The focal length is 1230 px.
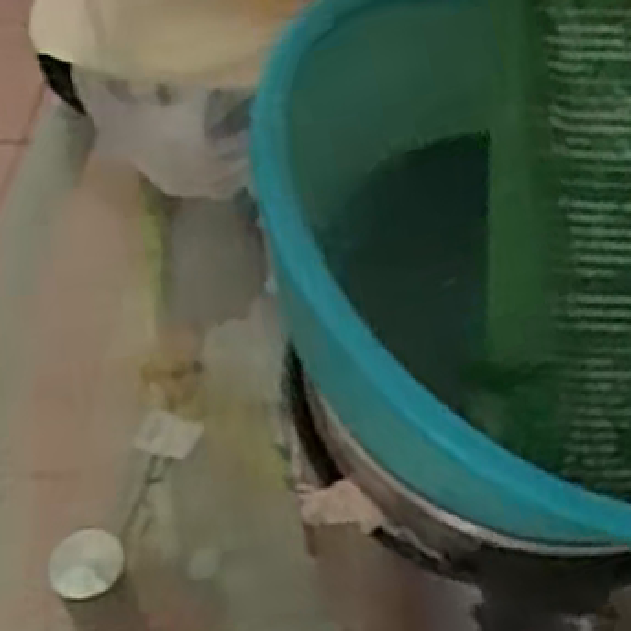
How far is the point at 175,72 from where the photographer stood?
96.9 centimetres

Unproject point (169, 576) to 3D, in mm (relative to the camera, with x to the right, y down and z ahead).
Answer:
(-121, 218, 1068)

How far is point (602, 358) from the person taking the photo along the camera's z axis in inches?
23.05

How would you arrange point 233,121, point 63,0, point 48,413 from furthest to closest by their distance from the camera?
point 48,413 → point 63,0 → point 233,121

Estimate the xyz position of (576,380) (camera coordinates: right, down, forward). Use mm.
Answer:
(123, 31, 574)

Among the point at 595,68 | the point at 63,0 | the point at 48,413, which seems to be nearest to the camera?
the point at 595,68

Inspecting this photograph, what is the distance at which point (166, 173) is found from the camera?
102.3 cm

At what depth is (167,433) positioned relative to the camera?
1.107 m

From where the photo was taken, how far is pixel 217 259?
147.9cm

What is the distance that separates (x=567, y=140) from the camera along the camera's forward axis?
1.916 feet

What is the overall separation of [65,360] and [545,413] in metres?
1.190

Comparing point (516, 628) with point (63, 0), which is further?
point (63, 0)

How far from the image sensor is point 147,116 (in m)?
1.024

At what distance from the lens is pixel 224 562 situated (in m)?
1.054

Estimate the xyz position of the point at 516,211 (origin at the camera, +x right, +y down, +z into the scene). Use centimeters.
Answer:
(9.5, -4.9, 57.1)

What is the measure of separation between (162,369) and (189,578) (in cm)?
20.8

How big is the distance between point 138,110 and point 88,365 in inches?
26.39

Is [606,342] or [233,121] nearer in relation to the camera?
[606,342]

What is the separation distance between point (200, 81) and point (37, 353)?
2.744 ft

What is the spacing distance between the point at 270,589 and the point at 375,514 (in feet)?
1.401

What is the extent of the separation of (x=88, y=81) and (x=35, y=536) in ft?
2.284

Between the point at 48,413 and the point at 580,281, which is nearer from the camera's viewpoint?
the point at 580,281

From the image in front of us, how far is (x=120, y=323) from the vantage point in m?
1.624
